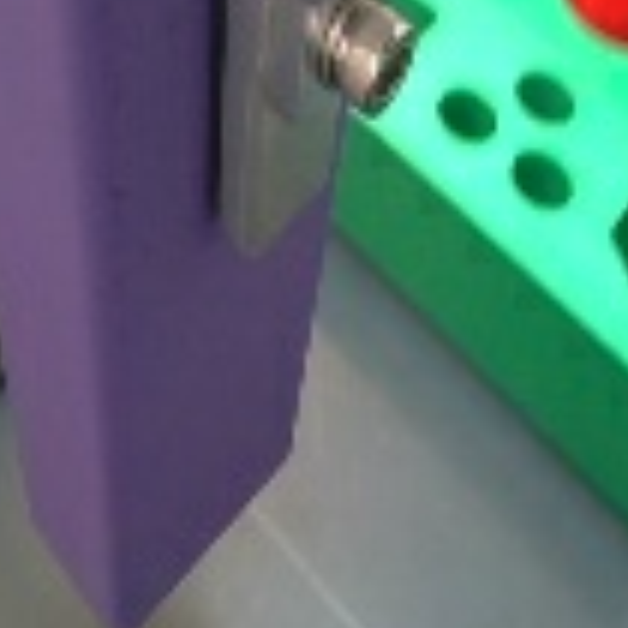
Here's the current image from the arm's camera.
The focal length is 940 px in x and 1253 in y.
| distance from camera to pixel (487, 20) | 37.4 centimeters |
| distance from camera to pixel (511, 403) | 35.7 centimeters |
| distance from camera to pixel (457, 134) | 36.7 centimeters |
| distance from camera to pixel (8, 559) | 29.8 centimeters |
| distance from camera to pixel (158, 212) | 14.5 centimeters |
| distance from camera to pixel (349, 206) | 36.9 centimeters |
